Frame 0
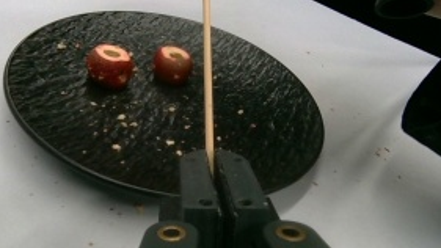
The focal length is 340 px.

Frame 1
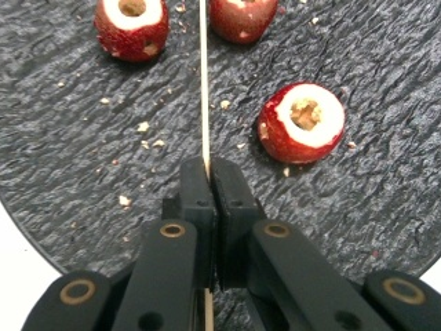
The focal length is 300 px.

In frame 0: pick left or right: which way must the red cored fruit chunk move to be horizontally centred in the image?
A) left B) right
B
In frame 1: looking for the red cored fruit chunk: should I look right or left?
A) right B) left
A
